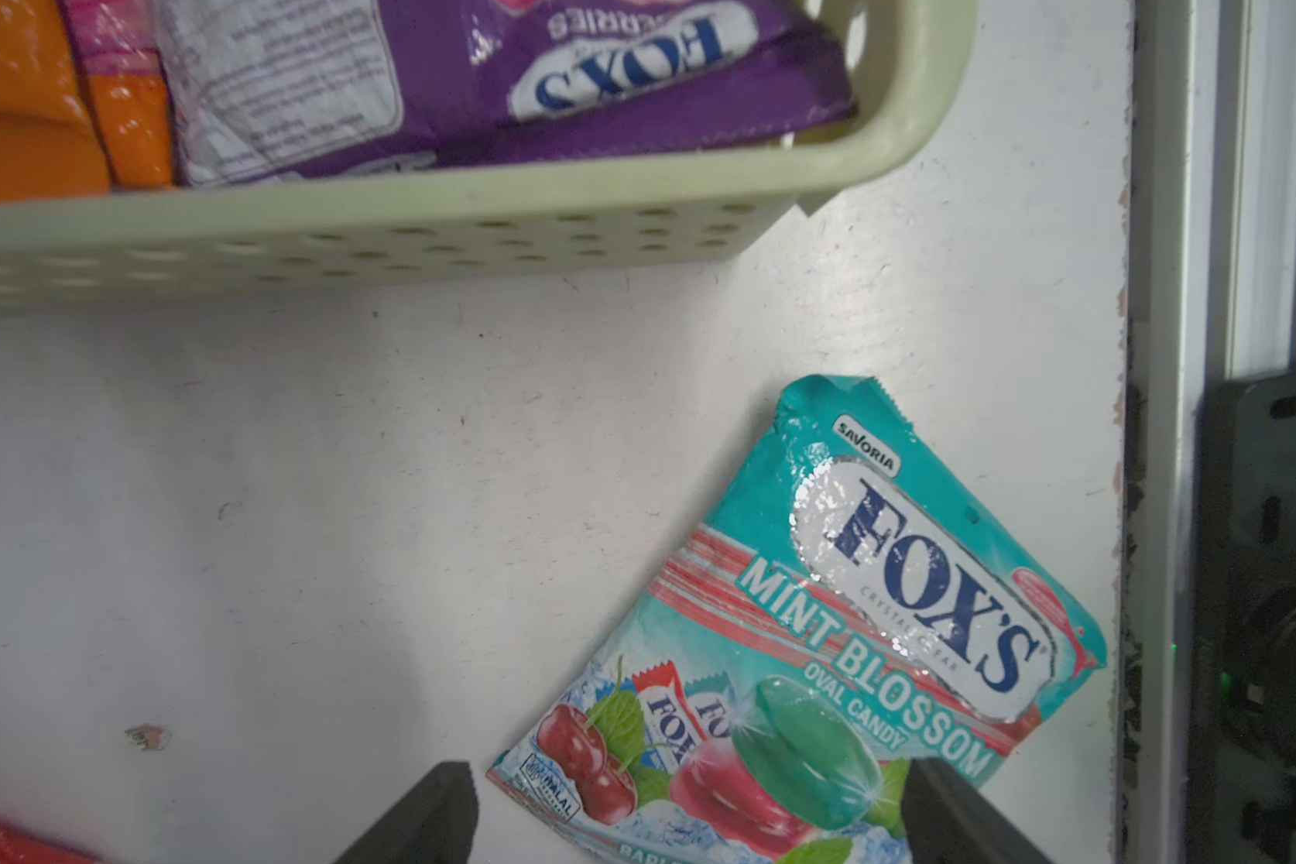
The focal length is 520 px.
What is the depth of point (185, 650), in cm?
16.8
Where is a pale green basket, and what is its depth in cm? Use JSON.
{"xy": [658, 207], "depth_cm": 8.7}
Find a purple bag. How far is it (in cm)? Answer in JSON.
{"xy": [323, 79], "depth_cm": 9.2}
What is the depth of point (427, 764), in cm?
17.9
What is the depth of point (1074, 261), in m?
0.159
